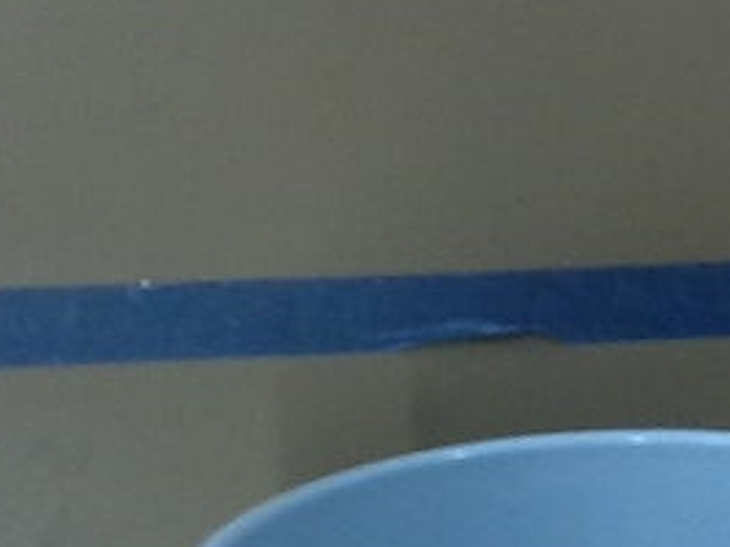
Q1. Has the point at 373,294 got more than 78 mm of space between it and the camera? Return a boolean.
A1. True

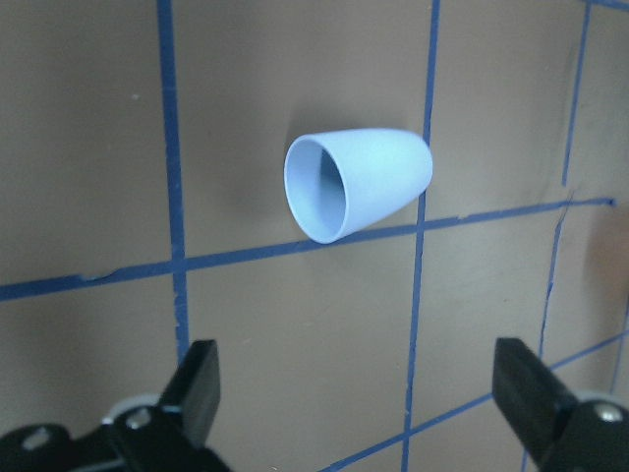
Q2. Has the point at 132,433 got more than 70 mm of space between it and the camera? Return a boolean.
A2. True

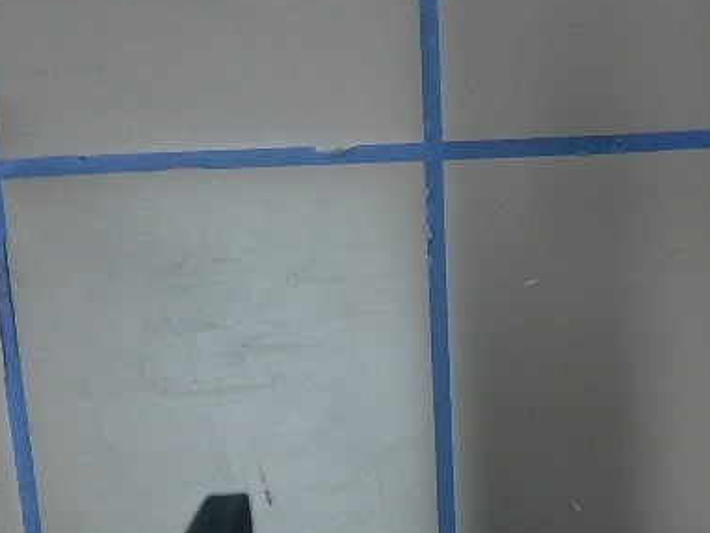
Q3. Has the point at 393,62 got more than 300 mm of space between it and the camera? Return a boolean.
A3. True

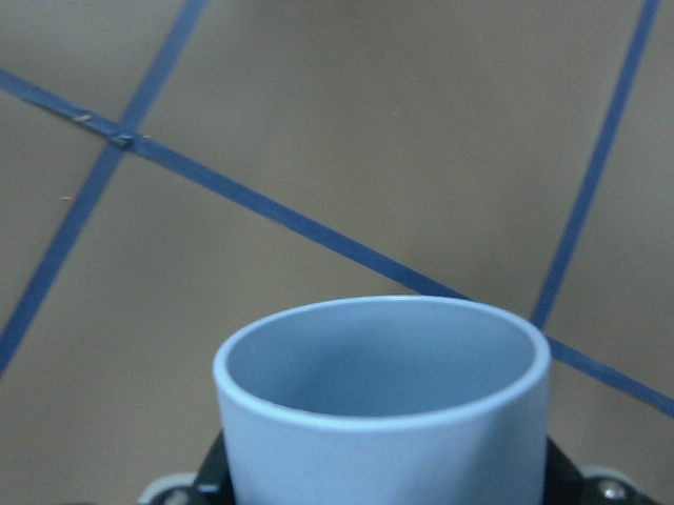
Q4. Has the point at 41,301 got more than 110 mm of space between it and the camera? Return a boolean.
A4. True

